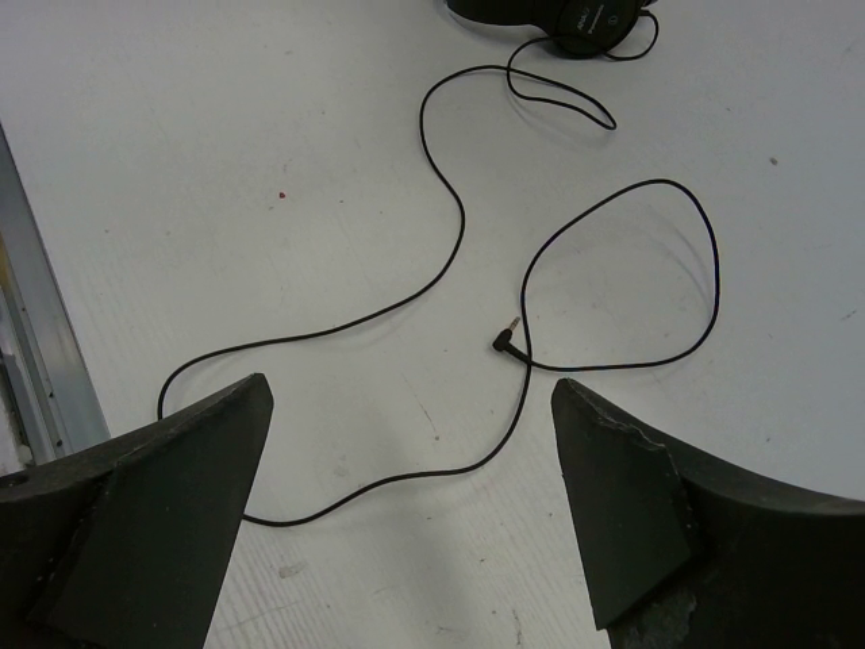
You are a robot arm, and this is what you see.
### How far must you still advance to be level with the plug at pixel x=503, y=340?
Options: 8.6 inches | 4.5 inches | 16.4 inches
4.5 inches

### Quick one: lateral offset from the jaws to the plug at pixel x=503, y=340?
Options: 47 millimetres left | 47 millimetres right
47 millimetres right

